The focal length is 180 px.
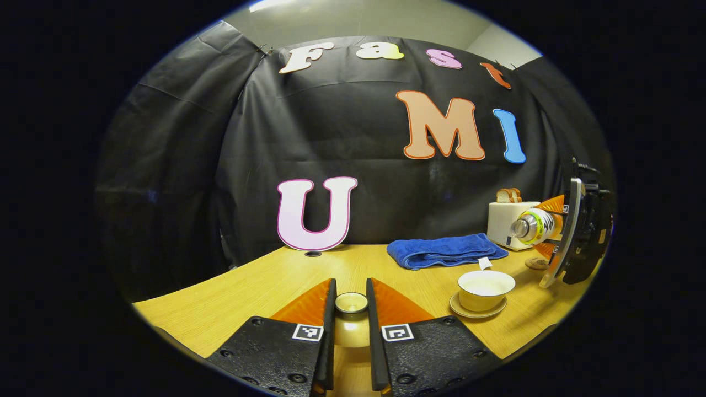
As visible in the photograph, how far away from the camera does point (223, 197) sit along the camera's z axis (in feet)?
2.234

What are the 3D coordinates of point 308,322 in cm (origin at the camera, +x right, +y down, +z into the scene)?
(-2.7, 7.9, 7.6)

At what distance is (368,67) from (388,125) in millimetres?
429

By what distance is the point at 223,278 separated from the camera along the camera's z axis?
0.276 metres

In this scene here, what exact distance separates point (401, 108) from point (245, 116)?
794 millimetres

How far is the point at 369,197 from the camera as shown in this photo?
0.683 m

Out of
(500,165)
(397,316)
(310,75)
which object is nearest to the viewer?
(397,316)

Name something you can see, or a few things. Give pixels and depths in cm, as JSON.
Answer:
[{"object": "table", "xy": [231, 292], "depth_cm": 22.4}, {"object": "teacup lid", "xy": [351, 302], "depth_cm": 10.9}, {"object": "toaster", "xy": [504, 224], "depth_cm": 42.9}, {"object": "blue towel", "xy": [444, 251], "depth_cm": 42.1}]

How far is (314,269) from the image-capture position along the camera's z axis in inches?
16.31

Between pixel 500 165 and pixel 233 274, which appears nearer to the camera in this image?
pixel 233 274

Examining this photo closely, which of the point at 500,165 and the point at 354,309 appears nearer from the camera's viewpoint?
the point at 354,309

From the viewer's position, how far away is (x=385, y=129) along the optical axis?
0.663m

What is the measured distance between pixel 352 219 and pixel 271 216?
0.371 meters

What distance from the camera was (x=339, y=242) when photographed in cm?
63.8

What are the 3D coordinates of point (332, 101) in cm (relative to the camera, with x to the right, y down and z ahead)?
(-10.9, -52.8, 69.7)

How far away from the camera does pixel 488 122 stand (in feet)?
1.971

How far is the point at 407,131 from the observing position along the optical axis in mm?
647

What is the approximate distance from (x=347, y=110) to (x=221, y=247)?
0.957 meters
